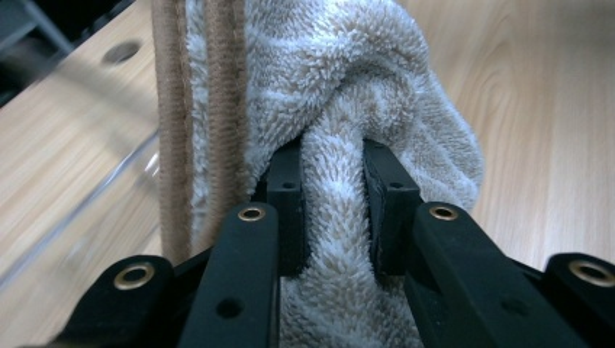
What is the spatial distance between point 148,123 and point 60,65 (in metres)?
0.214

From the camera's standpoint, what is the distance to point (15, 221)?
248 millimetres

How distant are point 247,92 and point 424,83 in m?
0.065

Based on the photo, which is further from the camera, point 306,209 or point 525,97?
point 525,97

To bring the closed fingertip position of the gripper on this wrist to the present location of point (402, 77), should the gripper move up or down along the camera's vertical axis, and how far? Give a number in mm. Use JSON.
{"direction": "up", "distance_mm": 35}

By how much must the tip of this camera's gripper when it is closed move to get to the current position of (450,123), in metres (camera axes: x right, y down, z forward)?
(0.048, -0.022, 0.015)

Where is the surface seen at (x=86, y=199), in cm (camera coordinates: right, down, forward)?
(-17.4, 2.0, 24.6)

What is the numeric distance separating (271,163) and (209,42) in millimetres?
38

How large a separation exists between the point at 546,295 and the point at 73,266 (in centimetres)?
25.8

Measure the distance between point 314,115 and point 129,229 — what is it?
0.605 feet

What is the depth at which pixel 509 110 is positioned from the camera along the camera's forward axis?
0.702 ft

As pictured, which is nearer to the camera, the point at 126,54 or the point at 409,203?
the point at 409,203

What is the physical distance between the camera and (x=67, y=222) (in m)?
0.235

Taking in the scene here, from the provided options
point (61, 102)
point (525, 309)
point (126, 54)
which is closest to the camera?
point (525, 309)

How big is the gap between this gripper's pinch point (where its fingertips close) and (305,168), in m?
0.018

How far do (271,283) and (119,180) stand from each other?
0.244 meters

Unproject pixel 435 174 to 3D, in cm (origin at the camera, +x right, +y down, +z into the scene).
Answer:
(5.1, 0.0, 12.5)

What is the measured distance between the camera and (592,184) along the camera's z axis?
175 millimetres

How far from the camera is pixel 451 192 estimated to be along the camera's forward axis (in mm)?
126

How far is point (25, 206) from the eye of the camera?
255mm

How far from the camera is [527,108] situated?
0.213 meters

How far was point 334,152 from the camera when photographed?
0.318 ft

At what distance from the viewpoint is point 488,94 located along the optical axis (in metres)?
0.226

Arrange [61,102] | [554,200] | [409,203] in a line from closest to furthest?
[409,203] → [554,200] → [61,102]

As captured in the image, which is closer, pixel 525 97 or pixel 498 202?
pixel 498 202

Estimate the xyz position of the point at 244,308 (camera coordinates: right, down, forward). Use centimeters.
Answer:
(-1.0, 2.1, 5.0)

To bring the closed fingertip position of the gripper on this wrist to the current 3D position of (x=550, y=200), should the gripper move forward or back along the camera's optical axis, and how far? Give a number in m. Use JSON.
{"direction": "forward", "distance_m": 0.063}
